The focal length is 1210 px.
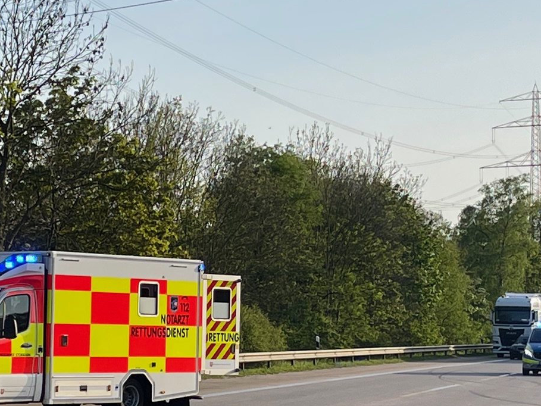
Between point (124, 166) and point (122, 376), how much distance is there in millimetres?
14929

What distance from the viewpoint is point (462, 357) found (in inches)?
2590

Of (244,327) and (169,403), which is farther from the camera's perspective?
(244,327)

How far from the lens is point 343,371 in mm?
42355

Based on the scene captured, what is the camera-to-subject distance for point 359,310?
60.0m

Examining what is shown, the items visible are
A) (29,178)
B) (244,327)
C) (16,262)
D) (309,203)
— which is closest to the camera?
(16,262)

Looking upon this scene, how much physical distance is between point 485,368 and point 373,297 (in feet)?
47.7

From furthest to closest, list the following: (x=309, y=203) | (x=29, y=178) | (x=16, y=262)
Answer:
(x=309, y=203)
(x=29, y=178)
(x=16, y=262)

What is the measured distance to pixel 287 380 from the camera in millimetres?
35359

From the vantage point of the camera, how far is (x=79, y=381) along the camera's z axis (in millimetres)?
19967

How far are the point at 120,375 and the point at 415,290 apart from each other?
47.5 meters

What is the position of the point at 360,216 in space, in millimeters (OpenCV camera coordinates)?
(4564, 703, 61808)

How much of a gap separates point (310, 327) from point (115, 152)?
24602 mm

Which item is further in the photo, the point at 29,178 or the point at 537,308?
the point at 537,308

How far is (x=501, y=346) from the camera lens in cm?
6368

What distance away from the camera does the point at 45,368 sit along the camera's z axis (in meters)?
19.6

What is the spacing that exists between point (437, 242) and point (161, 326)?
50672 mm

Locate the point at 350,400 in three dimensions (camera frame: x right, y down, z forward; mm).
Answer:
(1720, 4216, 25738)

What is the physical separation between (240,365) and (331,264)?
20766mm

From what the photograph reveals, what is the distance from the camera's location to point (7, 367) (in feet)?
63.0

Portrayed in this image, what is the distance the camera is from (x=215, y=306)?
30.2m

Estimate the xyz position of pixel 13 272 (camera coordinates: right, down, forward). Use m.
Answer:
(-4.21, 1.13, 19.51)
